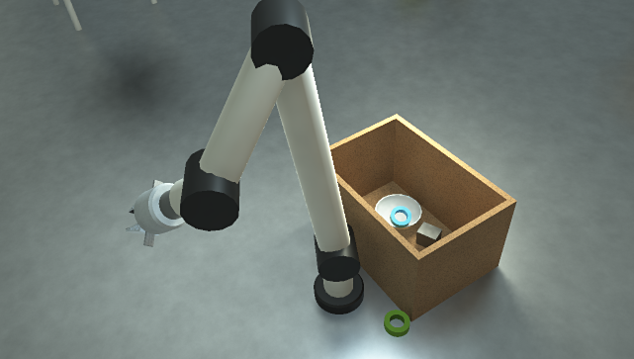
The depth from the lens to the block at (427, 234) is 1.2m.
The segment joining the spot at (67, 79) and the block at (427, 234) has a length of 1.6m.
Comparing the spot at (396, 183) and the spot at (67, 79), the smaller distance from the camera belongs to the spot at (396, 183).
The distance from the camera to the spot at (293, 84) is 0.8m.
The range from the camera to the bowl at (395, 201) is 1.4m.
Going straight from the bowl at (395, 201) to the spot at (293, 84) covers 0.7m.
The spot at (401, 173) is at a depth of 1.4m.
